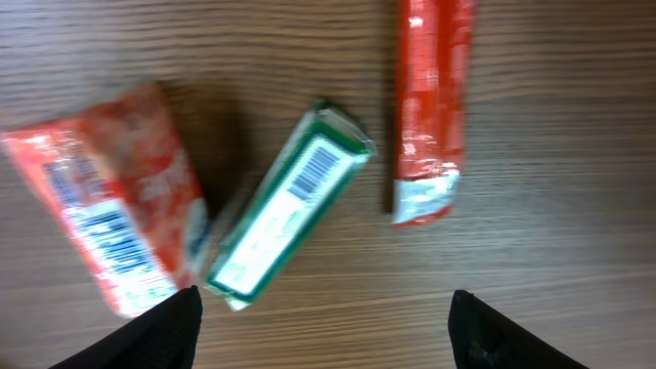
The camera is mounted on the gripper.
Prompt: If the orange-red snack packet at [100, 160] and the red wrapper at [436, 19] exchange spots in this image, where does the orange-red snack packet at [100, 160] sit relative to the red wrapper, left or right?
A: right
B: left
Response: A

Prompt: If someone viewed this photo upside down, would the red wrapper look higher than the orange-red snack packet at [100, 160] to them?
A: no
B: yes
Response: A

Prompt: Rotate this image 180 degrees: would the orange-red snack packet at [100, 160] then appear higher than the red wrapper?
A: no
B: yes
Response: B

Prompt: If the red wrapper were in the middle of the frame, which direction, left or right, would the camera turn to put the narrow green pack there instead?
A: right
B: left
Response: B

Prompt: If this image had been mistakenly mirrored left-to-right, on which side of the narrow green pack would the orange-red snack packet at [100, 160] appear, left or right?
A: right
B: left
Response: A

